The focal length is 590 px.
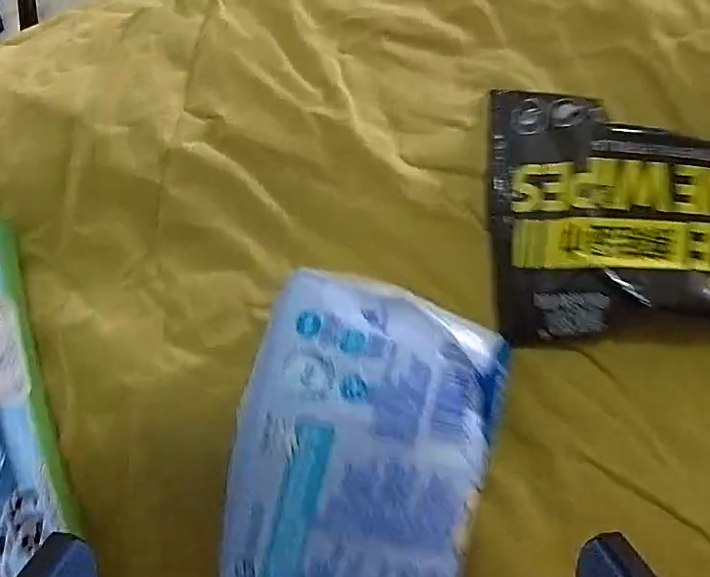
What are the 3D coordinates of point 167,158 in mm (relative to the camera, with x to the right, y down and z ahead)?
(-60, -43, 179)

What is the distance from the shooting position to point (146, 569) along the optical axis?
0.570 ft

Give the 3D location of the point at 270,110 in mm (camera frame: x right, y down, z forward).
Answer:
(-26, -56, 178)

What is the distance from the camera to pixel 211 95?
0.584ft

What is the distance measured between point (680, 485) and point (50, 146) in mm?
249

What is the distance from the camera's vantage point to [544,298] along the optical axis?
0.17 meters

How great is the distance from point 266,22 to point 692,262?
0.520ft

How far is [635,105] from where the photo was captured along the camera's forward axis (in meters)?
0.17

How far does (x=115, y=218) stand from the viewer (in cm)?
18.2

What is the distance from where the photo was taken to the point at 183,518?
175 mm

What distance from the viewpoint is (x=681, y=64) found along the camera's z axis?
17.4 centimetres

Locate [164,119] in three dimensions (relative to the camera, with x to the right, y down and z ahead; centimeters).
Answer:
(-6.1, -5.6, 17.9)

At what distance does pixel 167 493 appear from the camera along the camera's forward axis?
17.6 cm

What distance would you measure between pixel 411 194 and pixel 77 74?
0.417 feet

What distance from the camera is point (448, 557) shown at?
0.14 metres

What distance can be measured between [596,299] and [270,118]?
11.5cm

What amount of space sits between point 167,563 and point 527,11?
22.3cm

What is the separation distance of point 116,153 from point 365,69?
85mm
